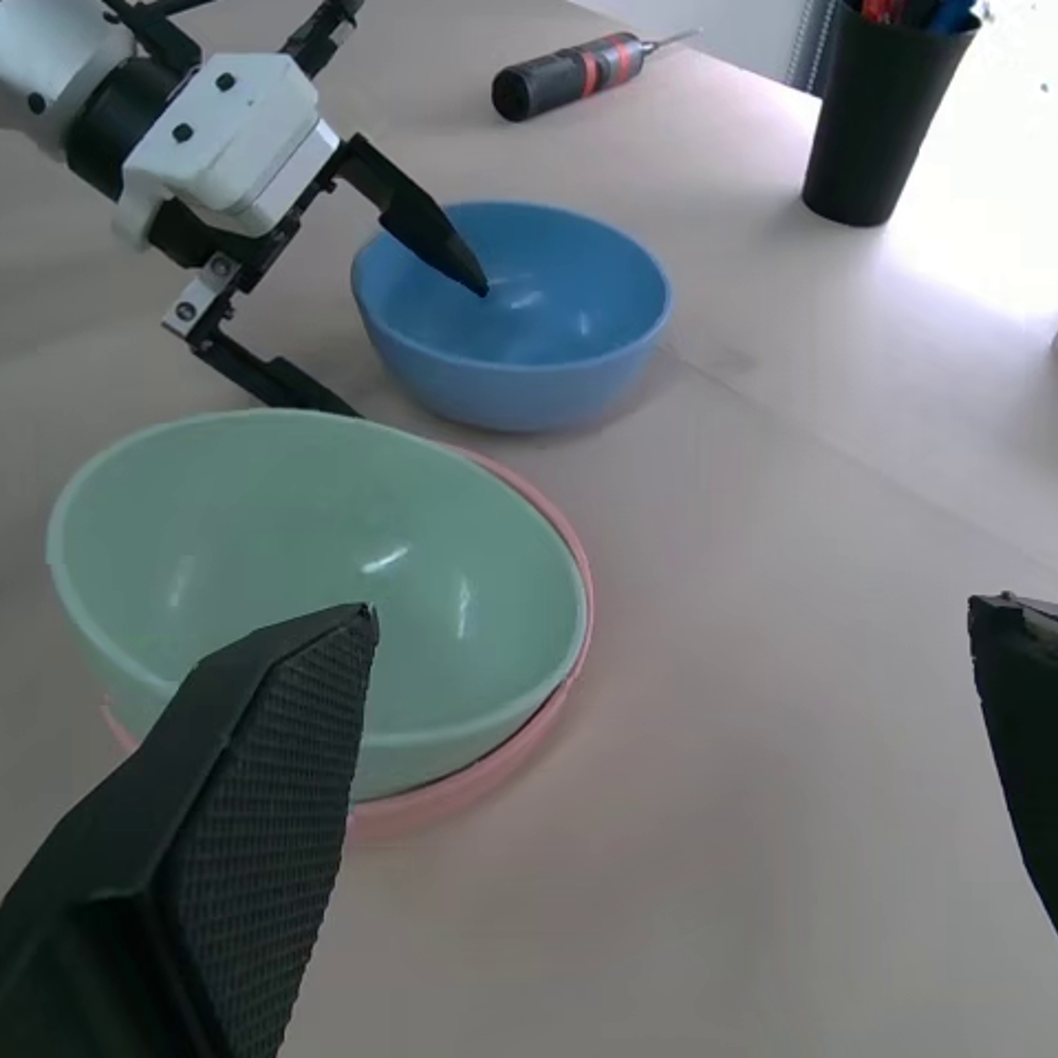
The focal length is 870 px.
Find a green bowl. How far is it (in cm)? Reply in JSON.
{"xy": [217, 527], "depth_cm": 26.2}
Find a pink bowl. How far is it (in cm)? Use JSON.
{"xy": [378, 821], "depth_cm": 24.9}
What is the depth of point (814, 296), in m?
0.48
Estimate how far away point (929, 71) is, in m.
0.47
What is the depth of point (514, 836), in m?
0.25
